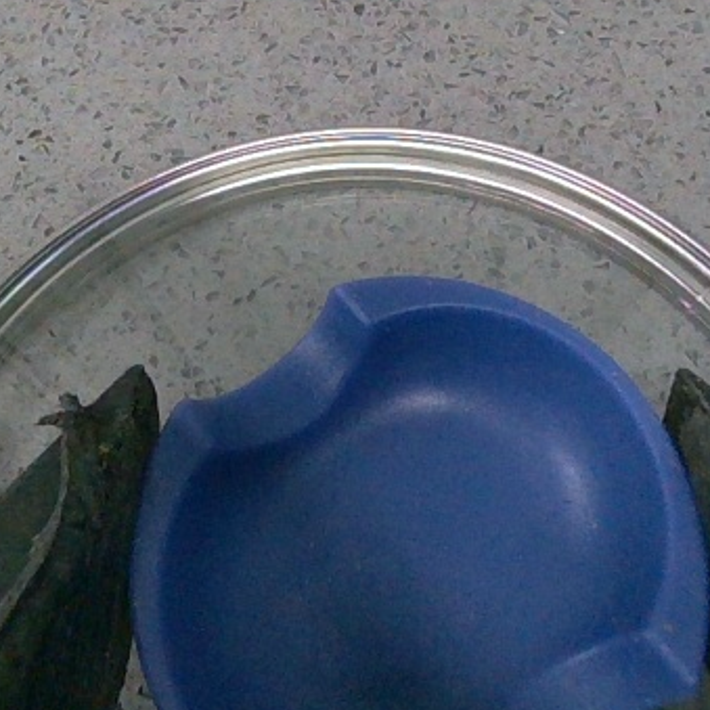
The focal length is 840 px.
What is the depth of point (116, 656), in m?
0.08
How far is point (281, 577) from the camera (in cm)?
8.9
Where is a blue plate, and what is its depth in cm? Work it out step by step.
Position in the image: (426, 530)
Edges: (143, 508), (694, 508)
Size in pixels = 694 - 143 = 551 px
Physical size ~ 5.5 cm
Depth = focal length * physical size / size in pixels = 840 * 5.5 / 551 = 8.4 cm
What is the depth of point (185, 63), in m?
0.18
